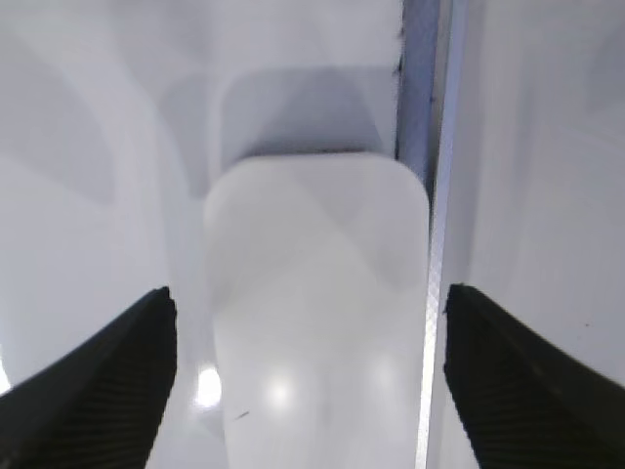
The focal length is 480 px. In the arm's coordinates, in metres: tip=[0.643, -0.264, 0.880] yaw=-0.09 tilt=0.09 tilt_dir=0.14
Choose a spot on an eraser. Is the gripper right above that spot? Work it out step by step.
Eraser: at (317, 313)
Spot straight below the gripper: (305, 291)
Offset right in the picture ≈ 0.003 m
Offset up in the picture ≈ -0.008 m
Picture right, in the arm's axes = (cos(yaw), sin(yaw)) = (cos(-0.09), sin(-0.09)) = (0.996, -0.090)
Picture up, in the arm's axes = (-sin(yaw), cos(yaw)) = (0.090, 0.996)
Move = offset right × picture right + offset up × picture up = 0.003 × (0.996, -0.090) + (-0.008) × (0.090, 0.996) = (0.002, -0.008) m
New position = tip + move = (0.643, -0.264) + (0.002, -0.008) = (0.645, -0.272) m
Distance to move = √(0.002² + (-0.008)²) = 0.008 m
Lined up (within 0.02 m)? 0.008 < 0.02, so yes
